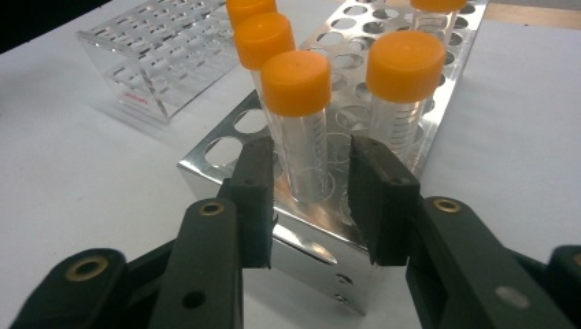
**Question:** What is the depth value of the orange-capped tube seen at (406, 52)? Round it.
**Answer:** About 8 cm

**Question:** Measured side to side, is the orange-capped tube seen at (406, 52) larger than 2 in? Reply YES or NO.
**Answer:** NO

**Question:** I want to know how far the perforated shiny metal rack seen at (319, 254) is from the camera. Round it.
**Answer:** About 13 cm

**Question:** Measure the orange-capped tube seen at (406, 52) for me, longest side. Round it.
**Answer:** About 3 cm

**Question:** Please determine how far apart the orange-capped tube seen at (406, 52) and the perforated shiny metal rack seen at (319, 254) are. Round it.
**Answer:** About 9 cm

